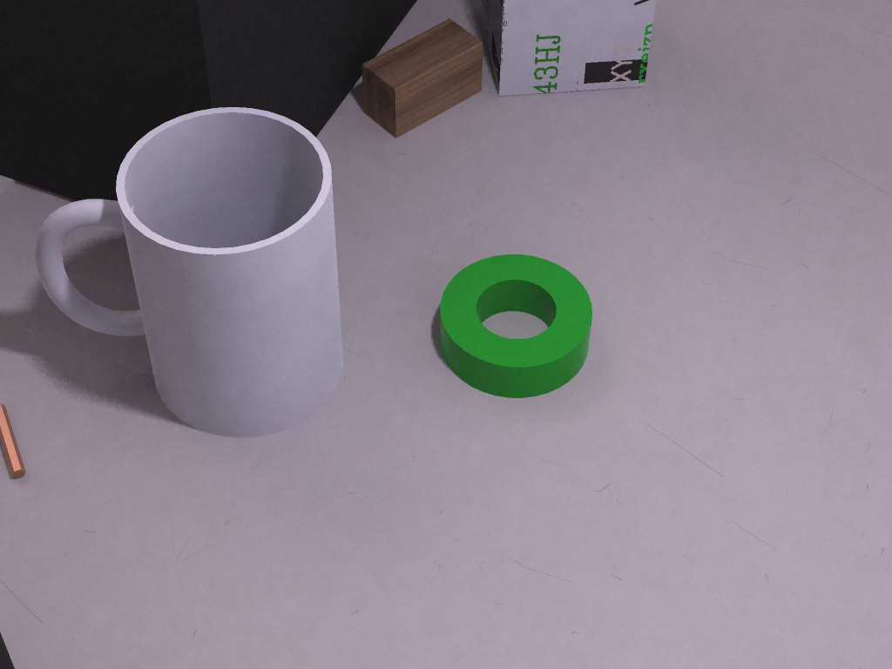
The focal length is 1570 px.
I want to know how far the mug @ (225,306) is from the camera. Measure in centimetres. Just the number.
54.9
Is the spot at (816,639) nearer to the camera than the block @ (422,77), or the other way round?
spot at (816,639)
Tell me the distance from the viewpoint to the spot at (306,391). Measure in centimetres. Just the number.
60.1
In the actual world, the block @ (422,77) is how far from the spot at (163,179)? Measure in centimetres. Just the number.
16.5
